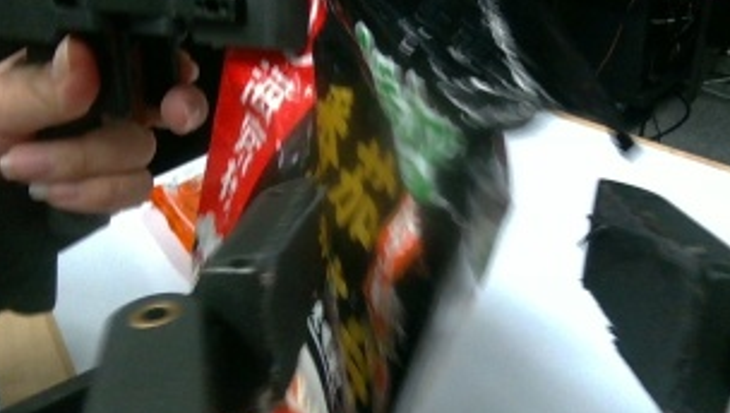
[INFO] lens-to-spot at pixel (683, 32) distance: 1598 mm.
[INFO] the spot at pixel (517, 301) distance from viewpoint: 365 mm.
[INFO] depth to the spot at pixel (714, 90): 1759 mm.
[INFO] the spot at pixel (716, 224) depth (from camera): 388 mm.
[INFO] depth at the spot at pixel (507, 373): 321 mm.
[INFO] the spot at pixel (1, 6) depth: 168 mm.
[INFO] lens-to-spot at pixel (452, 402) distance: 312 mm.
